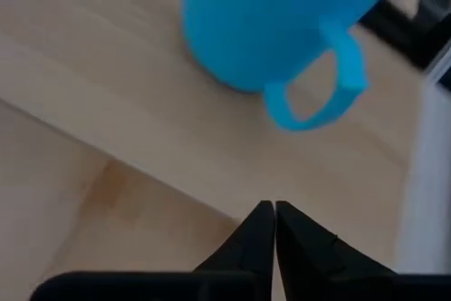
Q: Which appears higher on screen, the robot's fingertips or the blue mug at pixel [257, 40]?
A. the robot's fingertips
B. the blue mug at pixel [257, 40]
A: B
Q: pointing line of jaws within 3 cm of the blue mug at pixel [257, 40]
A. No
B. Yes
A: A
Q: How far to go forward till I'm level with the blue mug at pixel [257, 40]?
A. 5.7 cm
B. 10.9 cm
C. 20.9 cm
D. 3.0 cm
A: A
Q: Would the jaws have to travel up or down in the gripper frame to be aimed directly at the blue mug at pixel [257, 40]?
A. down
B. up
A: B
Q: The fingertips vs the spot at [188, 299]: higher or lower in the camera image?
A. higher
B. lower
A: A
